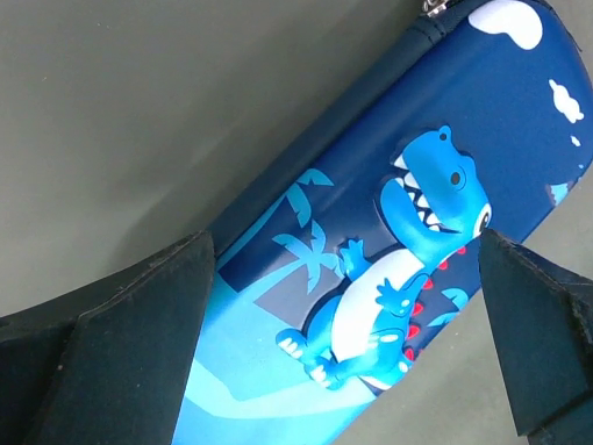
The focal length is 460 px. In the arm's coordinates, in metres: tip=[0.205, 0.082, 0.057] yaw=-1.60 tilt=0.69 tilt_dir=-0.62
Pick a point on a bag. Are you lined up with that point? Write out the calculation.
Bag: at (468, 131)
Going straight down, the gripper lands at: (342, 241)
Offset right in the picture ~ 0.048 m
Offset up in the picture ~ 0.032 m
Picture right, in the arm's axes = (cos(yaw), sin(yaw)) = (cos(-1.60), sin(-1.60)) = (-0.029, -1.000)
Picture up, in the arm's axes = (-sin(yaw), cos(yaw)) = (1.000, -0.029)
Move = offset right * picture right + offset up * picture up = 0.048 * (-0.029, -1.000) + 0.032 * (1.000, -0.029) = (0.031, -0.049) m
Goal = tip + move = (0.205, 0.082) + (0.031, -0.049) = (0.236, 0.033) m
Length of the move = sqrt(0.031**2 + (-0.049)**2) = 0.058 m
Lined up (within 0.02 m)? 0.058 >= 0.02, so no
